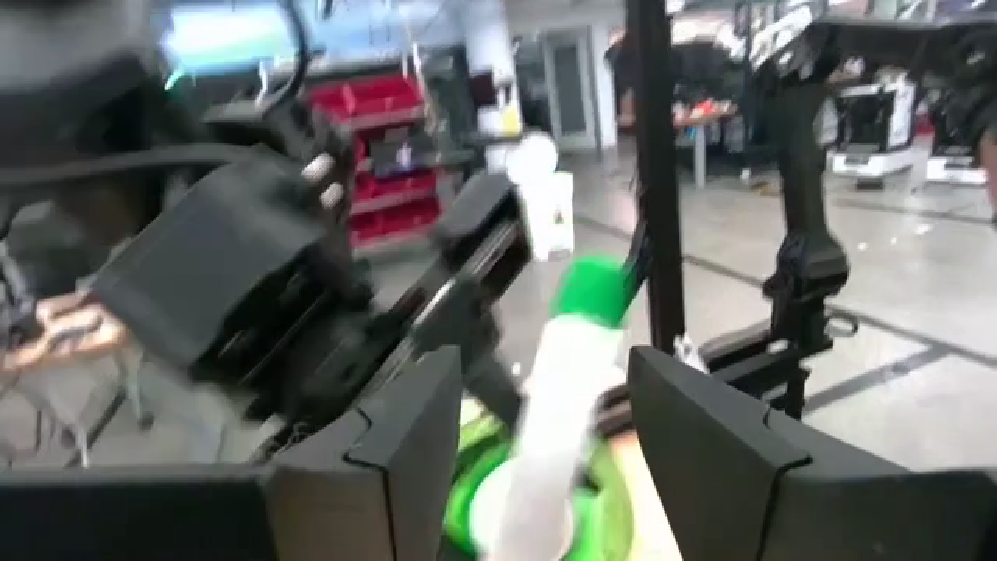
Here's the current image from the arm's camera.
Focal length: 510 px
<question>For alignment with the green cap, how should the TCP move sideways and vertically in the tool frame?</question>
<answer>About 0.009 meters right and 0.017 meters up.</answer>
